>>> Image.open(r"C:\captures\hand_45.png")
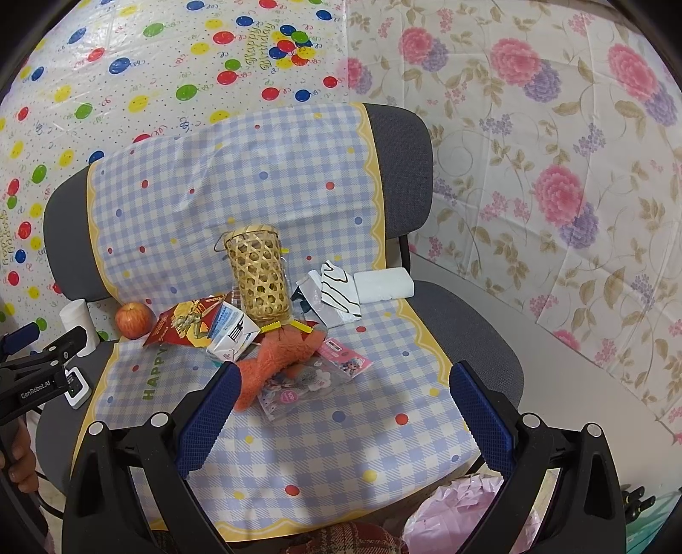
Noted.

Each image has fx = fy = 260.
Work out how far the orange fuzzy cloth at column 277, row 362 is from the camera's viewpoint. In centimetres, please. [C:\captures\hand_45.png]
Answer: roughly 29.2 cm
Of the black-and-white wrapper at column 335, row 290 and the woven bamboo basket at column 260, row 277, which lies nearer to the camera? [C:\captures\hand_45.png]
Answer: the woven bamboo basket
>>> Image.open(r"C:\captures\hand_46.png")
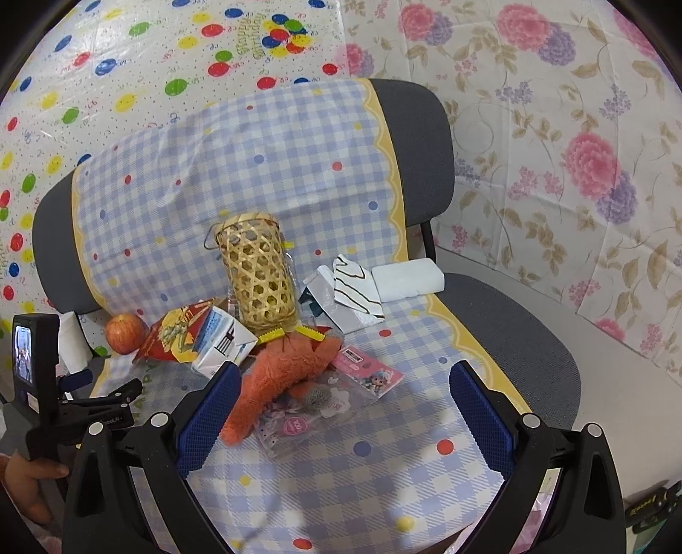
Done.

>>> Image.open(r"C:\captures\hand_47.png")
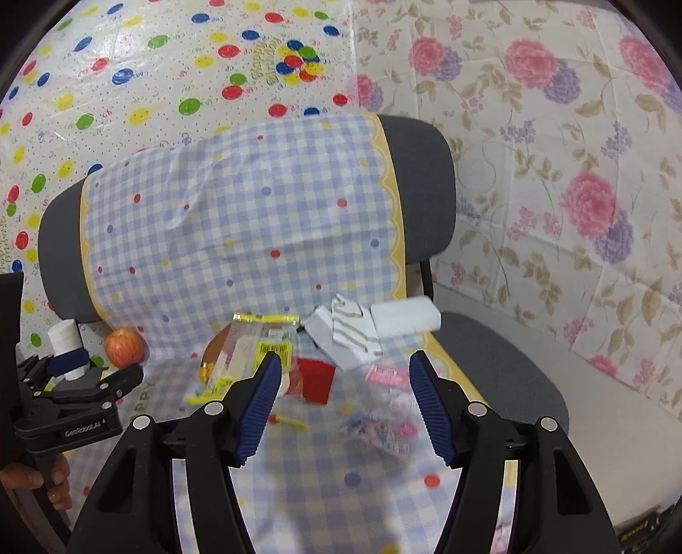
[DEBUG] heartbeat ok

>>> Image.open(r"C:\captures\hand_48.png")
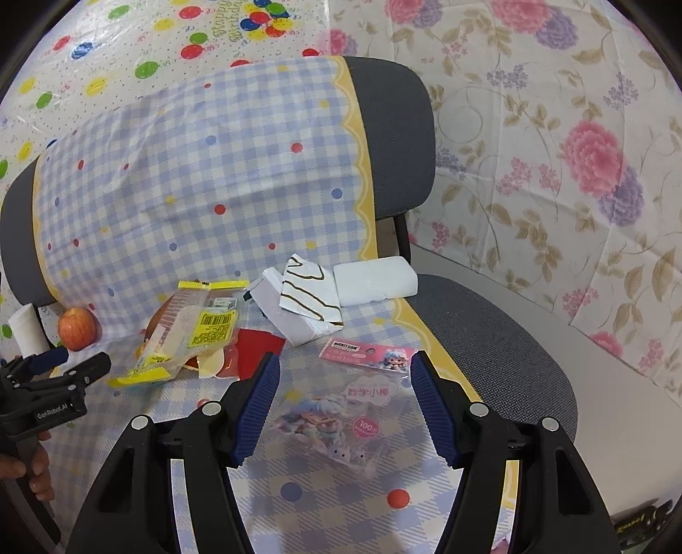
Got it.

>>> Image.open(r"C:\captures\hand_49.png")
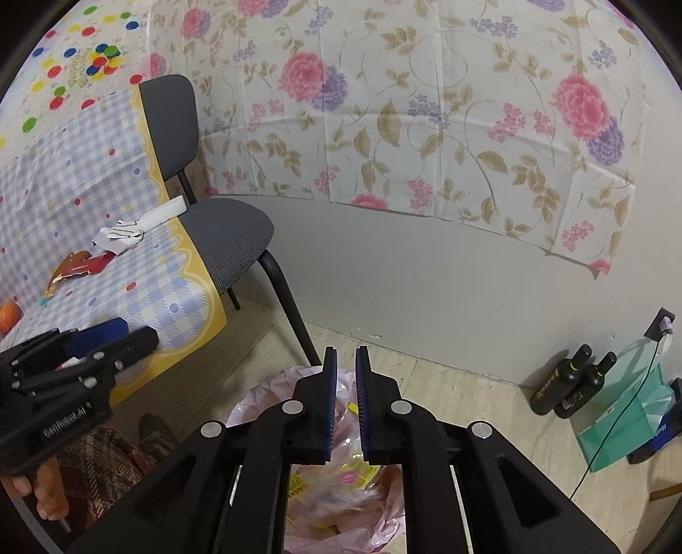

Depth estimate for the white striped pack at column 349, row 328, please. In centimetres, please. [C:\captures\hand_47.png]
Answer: roughly 37.1 cm
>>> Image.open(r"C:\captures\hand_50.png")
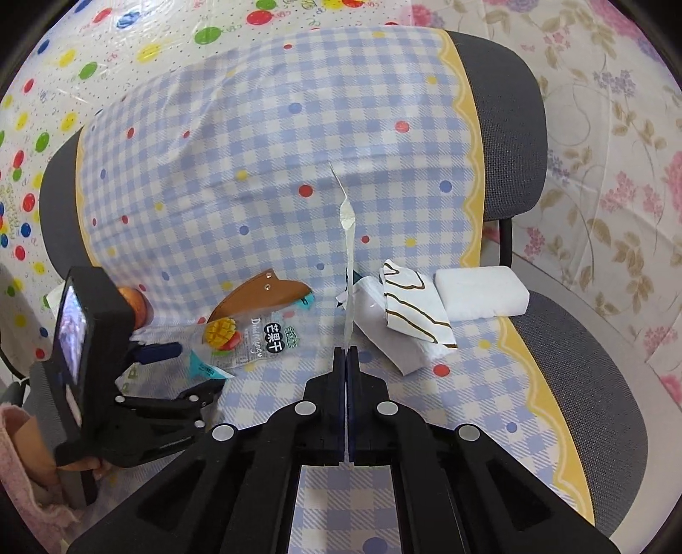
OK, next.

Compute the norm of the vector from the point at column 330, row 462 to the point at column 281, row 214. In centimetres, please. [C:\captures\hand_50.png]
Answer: roughly 26.9 cm
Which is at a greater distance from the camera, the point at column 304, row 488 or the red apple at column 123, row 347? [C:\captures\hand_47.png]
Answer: the red apple at column 123, row 347
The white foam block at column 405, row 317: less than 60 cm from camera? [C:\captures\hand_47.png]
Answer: yes
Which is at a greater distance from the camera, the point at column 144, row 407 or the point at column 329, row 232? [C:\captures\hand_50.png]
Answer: the point at column 329, row 232
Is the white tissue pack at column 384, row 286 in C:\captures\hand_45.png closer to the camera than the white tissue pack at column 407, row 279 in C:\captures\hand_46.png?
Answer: no
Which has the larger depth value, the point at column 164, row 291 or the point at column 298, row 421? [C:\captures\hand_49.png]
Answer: the point at column 164, row 291
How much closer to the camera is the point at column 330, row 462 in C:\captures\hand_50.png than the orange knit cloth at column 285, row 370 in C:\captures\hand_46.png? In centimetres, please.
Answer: 16.0 cm
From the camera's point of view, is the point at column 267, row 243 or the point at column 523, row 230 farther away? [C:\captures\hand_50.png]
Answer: the point at column 523, row 230
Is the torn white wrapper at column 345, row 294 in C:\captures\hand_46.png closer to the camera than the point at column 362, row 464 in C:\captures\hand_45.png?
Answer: no
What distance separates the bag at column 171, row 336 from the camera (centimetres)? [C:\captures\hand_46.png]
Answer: roughly 27.0 cm
